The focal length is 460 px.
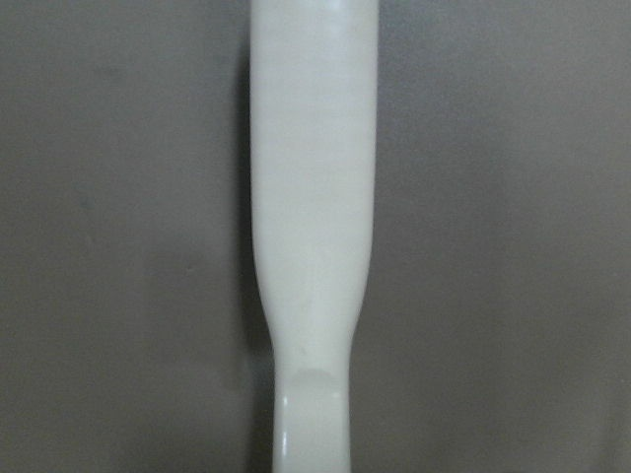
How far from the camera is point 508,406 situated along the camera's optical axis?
8.24 inches

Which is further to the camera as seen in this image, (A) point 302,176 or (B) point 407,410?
(B) point 407,410

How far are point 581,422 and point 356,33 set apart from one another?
0.198 metres

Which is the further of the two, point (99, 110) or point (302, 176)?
point (99, 110)

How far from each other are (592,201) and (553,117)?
4.1 cm

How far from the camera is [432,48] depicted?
19.7 centimetres

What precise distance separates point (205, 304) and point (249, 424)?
0.191ft

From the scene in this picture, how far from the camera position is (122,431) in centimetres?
20.6

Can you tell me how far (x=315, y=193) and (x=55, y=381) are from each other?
0.152 metres

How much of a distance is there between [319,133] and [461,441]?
0.516 ft

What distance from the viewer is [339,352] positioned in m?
0.150

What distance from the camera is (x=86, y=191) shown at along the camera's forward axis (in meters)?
0.199

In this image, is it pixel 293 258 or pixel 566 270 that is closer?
pixel 293 258

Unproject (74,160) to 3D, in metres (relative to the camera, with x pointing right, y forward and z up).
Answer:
(-0.105, 0.198, 0.033)

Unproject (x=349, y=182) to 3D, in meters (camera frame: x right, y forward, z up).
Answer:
(0.011, 0.149, 0.017)

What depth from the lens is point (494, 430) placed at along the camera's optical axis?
0.688ft

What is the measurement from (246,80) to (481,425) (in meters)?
0.188

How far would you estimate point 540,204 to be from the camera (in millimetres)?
203

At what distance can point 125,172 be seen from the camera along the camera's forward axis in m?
0.198

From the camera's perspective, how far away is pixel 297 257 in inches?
5.81

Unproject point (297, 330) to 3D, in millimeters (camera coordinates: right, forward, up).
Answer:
(-6, 148, -31)
